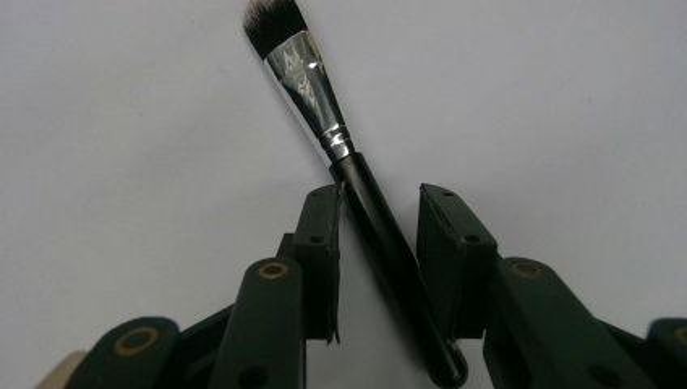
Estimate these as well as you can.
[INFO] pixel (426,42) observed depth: 125 mm
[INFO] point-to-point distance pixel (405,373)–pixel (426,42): 111 mm
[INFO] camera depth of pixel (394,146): 120 mm
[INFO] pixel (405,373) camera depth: 108 mm
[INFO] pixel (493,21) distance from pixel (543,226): 74 mm
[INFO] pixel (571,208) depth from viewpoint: 115 mm
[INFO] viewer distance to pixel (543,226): 114 mm
